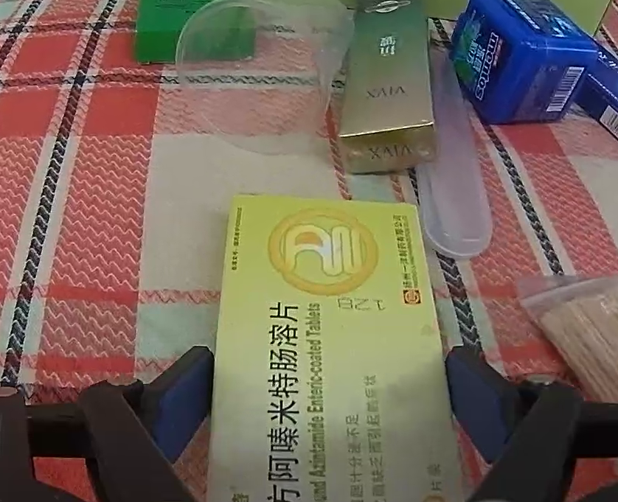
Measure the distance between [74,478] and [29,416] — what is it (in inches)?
2.09

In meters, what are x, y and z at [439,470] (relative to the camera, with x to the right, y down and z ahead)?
(0.032, 0.056, 0.128)

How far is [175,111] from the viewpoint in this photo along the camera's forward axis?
23.6 cm

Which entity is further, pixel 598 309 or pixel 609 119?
pixel 609 119

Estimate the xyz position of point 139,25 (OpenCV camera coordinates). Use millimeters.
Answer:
(-84, -109, 243)

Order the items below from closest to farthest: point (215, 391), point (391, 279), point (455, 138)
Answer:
point (215, 391) < point (391, 279) < point (455, 138)

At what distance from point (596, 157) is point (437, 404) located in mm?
196

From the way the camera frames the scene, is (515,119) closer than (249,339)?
No

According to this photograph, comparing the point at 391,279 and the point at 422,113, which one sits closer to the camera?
the point at 391,279

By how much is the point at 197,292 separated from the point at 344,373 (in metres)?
0.064

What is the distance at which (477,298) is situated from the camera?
0.195m

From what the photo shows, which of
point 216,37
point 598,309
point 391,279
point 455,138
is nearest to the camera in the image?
point 391,279

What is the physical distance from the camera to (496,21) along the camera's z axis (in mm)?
237

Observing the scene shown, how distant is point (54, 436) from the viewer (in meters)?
0.092

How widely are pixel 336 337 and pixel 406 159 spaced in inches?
3.77

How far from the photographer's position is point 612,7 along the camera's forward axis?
395mm

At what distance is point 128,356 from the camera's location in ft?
0.538

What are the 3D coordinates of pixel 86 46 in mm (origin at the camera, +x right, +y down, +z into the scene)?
(-118, -106, 257)

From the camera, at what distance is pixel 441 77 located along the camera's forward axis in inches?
10.50

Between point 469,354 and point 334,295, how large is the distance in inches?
1.64

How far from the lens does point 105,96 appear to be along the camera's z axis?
0.775ft

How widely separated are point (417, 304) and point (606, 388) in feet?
0.260

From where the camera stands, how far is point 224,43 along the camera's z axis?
261mm
